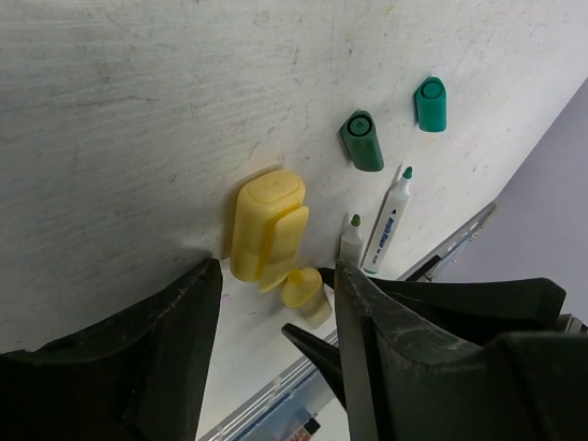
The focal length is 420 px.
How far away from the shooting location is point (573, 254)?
2.190 feet

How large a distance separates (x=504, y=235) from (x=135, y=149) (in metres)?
0.762

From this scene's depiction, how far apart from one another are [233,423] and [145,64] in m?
0.364

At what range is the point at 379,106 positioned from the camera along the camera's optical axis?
6.51 inches

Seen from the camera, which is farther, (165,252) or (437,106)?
(437,106)

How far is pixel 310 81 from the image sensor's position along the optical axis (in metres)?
0.122

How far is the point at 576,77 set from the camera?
18.37 inches

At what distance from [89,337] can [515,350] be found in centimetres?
7.4

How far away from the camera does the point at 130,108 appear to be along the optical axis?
0.085 m

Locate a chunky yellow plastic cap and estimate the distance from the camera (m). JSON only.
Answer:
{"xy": [266, 223], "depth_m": 0.129}

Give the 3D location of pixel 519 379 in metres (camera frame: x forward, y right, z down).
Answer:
(0.034, 0.018, 0.013)

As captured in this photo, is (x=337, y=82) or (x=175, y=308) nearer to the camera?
(x=175, y=308)

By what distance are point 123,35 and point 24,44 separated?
1.6cm

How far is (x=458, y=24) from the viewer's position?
0.552ft

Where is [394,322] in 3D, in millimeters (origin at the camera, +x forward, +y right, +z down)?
(88, 21, 21)

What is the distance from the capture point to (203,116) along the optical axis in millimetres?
101

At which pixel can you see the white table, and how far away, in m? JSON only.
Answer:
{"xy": [84, 89], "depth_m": 0.075}

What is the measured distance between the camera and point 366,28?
12.5 cm

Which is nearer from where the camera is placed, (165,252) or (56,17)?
(56,17)
